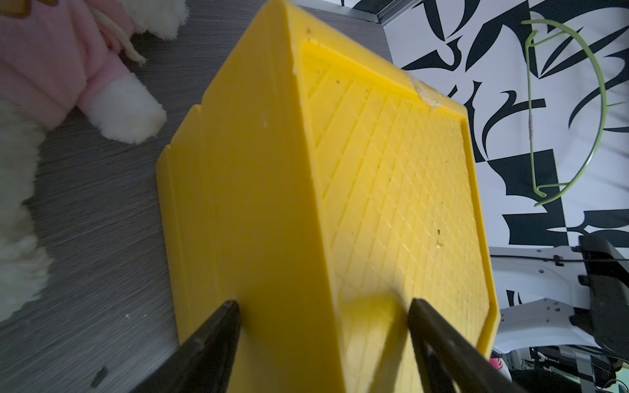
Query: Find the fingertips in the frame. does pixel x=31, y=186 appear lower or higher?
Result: Higher.
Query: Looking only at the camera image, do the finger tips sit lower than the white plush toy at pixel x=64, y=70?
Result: Yes.
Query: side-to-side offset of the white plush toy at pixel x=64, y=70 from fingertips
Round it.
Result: 16 centimeters left.
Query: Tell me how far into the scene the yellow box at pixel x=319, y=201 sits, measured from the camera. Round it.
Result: 7 centimeters.
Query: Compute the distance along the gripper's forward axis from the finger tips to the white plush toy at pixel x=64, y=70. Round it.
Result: 9 centimeters.
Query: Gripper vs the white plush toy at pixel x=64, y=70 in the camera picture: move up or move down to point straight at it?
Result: Up.
